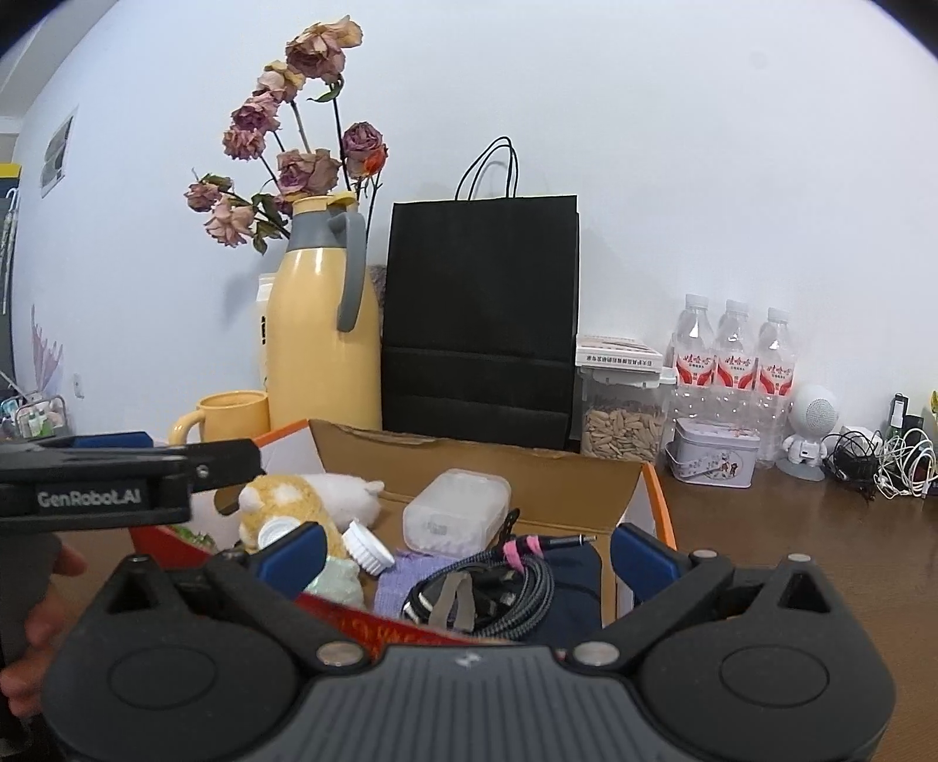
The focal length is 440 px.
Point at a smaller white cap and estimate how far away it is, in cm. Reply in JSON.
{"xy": [363, 546], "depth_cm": 27.1}
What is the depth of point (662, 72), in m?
0.450
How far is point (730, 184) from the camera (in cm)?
47.5
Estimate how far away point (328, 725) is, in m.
0.040
